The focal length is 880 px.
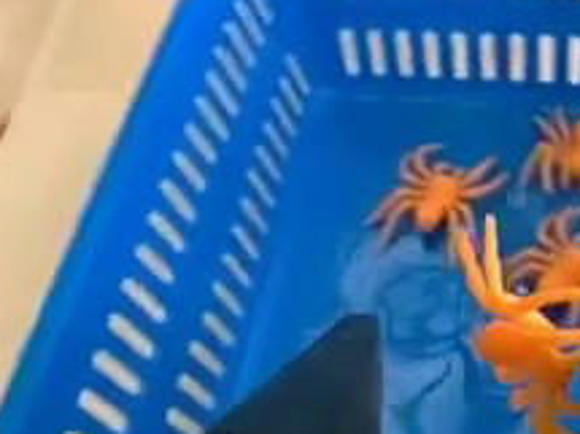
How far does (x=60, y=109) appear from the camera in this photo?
0.256 m

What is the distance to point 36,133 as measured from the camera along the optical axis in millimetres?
253

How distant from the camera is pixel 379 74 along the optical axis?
0.223 metres

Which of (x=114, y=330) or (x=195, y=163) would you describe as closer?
(x=114, y=330)

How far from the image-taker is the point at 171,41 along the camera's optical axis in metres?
0.173

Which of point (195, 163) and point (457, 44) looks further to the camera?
point (457, 44)

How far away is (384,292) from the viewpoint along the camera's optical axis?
19.6 centimetres

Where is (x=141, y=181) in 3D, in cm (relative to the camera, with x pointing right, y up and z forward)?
(-2.6, 0.6, 16.2)

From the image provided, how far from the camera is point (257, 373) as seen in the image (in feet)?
0.634

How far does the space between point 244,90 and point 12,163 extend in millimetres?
84

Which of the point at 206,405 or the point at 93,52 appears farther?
the point at 93,52

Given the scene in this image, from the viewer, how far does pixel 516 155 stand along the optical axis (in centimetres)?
20.5

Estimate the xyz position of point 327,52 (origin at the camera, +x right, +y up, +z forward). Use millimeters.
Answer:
(10, 42, 222)

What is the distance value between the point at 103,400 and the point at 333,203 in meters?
0.080

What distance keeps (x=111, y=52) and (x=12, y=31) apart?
37mm

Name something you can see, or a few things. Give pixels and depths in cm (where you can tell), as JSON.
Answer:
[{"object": "blue basket", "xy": [184, 227], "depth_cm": 17.5}, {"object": "orange spider", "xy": [548, 386]}]

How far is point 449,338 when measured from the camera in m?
0.185

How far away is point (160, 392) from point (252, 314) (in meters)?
0.037
